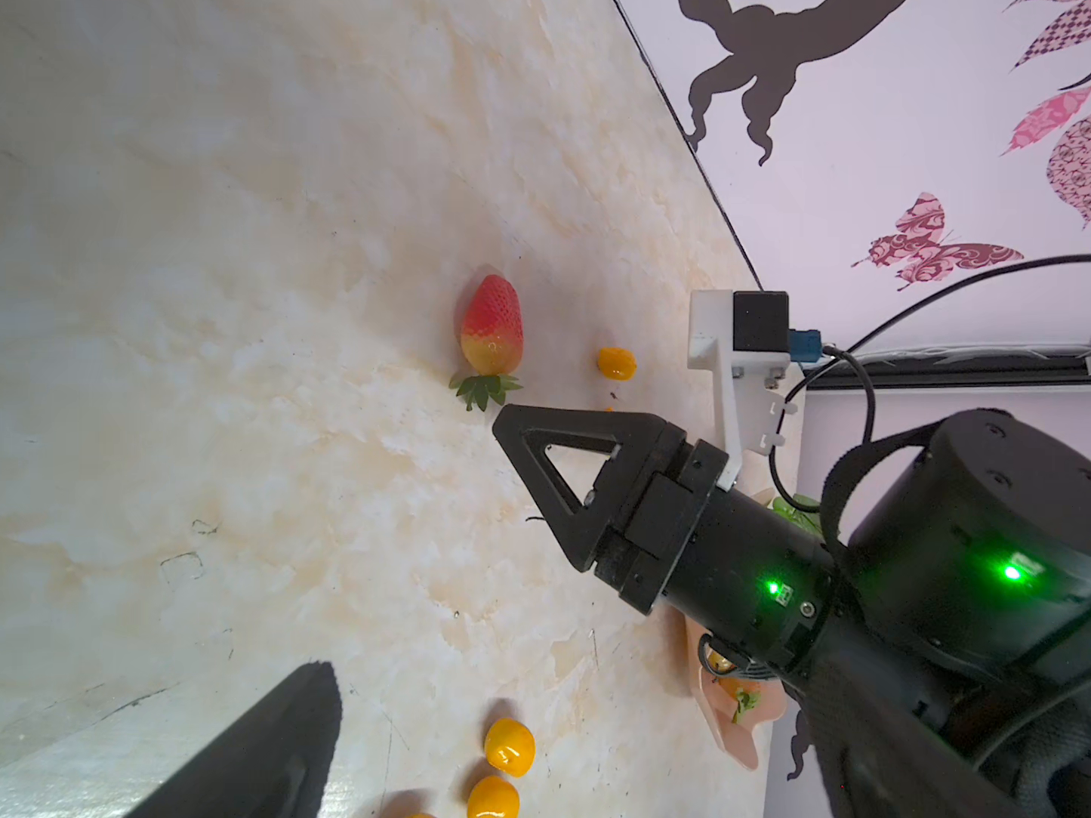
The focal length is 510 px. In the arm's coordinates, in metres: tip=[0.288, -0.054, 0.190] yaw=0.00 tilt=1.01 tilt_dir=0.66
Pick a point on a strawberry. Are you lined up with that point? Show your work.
Strawberry: at (494, 313)
Where the gripper would land if lowered straight down: (228, 564)
Error right in the picture ≈ 0.116 m
Error up in the picture ≈ 0.114 m
Picture right, in the arm's axes = (cos(yaw), sin(yaw)) = (cos(0.00), sin(0.00)) = (1.000, 0.000)
Picture up, in the arm's axes = (-sin(yaw), cos(yaw)) = (0.000, 1.000)
Move = error right · picture right + error up · picture up = 0.116 · (1.000, 0.000) + 0.114 · (0.000, 1.000) = (0.116, 0.114) m
New position = tip + move = (0.288, -0.054) + (0.116, 0.114) = (0.404, 0.060) m
Length of the move = √(0.116² + 0.114²) = 0.163 m
Lined up (within 0.02 m)? 0.163 ≥ 0.02, so no
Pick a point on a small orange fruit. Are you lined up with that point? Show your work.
Small orange fruit: at (494, 804)
Where the gripper would land if lowered straight down: (228, 564)
Error right in the picture ≈ 0.136 m
Error up in the picture ≈ -0.149 m
Picture right, in the arm's axes = (cos(yaw), sin(yaw)) = (cos(0.00), sin(0.00)) = (1.000, 0.000)
Picture up, in the arm's axes = (-sin(yaw), cos(yaw)) = (0.000, 1.000)
Move = error right · picture right + error up · picture up = 0.136 · (1.000, 0.000) + (-0.149) · (0.000, 1.000) = (0.136, -0.149) m
New position = tip + move = (0.288, -0.054) + (0.136, -0.149) = (0.424, -0.203) m
Length of the move = √(0.136² + (-0.149)²) = 0.202 m
Lined up (within 0.02 m)? 0.202 ≥ 0.02, so no
